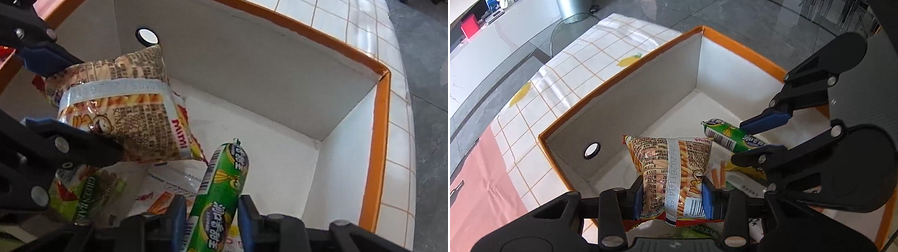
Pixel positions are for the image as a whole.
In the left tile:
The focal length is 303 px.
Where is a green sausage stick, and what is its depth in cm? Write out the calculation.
Pixel: (217, 205)
Edge pixels: (193, 202), (234, 216)
Size in pixels = √((234 - 193)² + (216 - 202)²) = 43 px
Real size ≈ 2.1 cm
Depth = focal length × real size / size in pixels = 303 × 2.1 / 43 = 14.8 cm
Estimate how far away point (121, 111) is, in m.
0.142
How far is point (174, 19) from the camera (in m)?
0.213
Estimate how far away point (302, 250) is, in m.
0.076
